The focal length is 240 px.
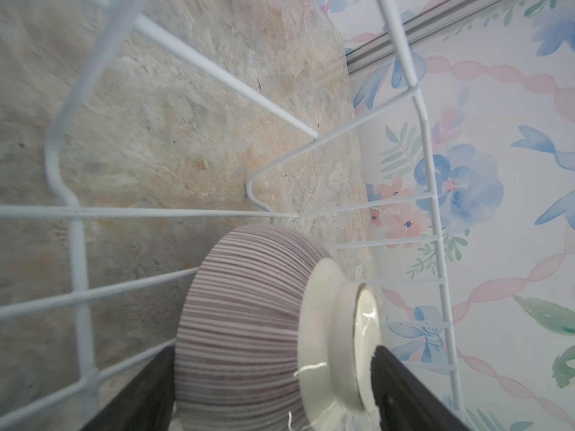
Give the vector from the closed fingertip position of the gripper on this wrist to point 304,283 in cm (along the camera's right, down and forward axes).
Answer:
(1.2, -2.7, 0.6)

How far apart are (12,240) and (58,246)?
12 millimetres

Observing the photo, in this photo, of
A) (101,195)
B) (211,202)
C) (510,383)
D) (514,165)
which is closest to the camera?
(101,195)

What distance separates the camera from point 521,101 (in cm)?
42.3

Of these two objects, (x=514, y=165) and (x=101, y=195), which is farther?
(x=514, y=165)

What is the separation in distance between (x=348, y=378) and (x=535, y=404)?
630 millimetres

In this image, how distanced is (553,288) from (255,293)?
22.61 inches

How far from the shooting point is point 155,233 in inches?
4.69

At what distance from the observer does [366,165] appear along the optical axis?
0.559m

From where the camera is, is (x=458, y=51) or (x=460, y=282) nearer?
(x=458, y=51)

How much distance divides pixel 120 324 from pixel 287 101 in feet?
0.754

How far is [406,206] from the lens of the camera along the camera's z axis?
0.529 metres

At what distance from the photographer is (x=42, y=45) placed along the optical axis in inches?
3.59

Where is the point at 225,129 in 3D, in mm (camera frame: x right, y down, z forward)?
(-45, -57, 172)

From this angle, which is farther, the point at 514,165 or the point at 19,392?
the point at 514,165

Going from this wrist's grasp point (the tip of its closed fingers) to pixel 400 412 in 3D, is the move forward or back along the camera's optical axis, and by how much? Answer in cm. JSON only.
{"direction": "back", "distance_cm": 1.7}

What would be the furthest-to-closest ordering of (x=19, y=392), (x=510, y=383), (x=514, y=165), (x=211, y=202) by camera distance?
1. (x=510, y=383)
2. (x=514, y=165)
3. (x=211, y=202)
4. (x=19, y=392)

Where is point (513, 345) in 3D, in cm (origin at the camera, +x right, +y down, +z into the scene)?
(41.7, 22.6, 46.3)

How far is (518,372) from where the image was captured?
463 millimetres

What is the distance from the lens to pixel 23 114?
0.275 feet

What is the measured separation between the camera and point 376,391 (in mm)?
90

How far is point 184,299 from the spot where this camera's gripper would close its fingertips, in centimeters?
6.3

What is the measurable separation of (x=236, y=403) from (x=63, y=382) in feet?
0.213

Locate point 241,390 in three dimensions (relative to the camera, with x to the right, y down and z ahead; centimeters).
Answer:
(-1.6, 5.6, 8.1)

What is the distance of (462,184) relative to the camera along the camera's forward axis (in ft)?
1.559

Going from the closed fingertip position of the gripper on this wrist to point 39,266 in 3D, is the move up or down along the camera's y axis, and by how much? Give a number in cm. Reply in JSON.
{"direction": "up", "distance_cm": 3.6}
